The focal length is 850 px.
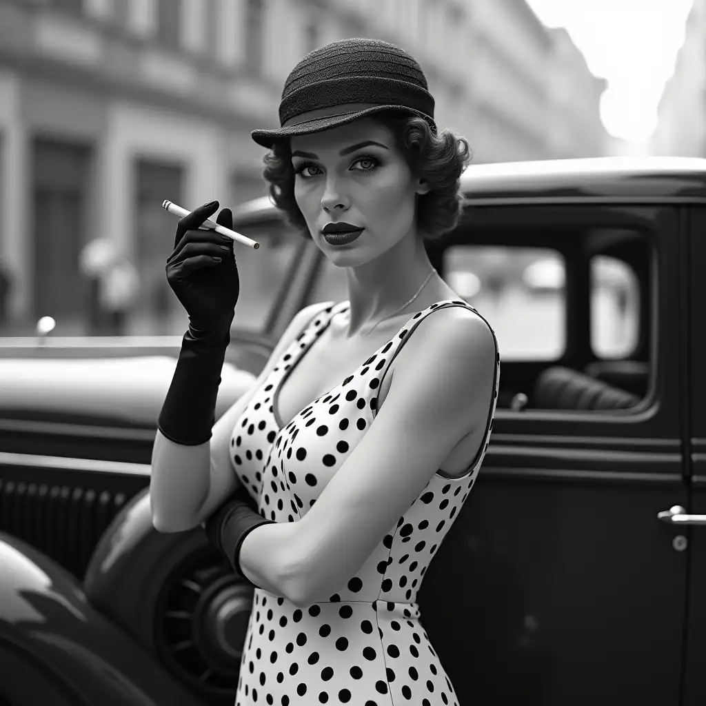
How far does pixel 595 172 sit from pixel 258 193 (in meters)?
20.2

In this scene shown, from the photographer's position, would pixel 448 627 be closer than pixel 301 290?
Yes

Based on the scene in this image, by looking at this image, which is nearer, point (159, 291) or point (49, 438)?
point (49, 438)

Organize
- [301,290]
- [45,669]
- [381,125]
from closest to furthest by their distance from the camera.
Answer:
1. [381,125]
2. [45,669]
3. [301,290]

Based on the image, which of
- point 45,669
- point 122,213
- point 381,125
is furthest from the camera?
point 122,213

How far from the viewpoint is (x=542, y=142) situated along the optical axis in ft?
196

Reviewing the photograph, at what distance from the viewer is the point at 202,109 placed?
744 inches

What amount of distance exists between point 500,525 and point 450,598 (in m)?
0.21

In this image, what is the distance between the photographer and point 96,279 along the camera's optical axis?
927 cm

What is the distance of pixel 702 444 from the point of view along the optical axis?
77.5 inches

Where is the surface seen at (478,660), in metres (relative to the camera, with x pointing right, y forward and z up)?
(0.29, 2.01, -0.72)

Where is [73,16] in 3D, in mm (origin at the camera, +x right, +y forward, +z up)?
(-4974, 15195, 5980)

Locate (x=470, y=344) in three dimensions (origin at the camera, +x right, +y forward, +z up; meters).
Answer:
(0.19, 1.36, 0.01)

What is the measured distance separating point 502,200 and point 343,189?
84cm

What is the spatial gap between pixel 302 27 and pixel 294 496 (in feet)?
74.8

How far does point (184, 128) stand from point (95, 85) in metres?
2.87

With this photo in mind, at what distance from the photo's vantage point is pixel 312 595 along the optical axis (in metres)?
1.33

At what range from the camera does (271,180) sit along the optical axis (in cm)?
167

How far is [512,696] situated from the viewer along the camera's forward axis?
2008 millimetres

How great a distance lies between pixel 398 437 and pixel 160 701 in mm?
1035

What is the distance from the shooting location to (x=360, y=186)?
142 cm

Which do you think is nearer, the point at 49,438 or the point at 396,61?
the point at 396,61

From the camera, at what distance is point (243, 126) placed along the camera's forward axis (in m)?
20.4
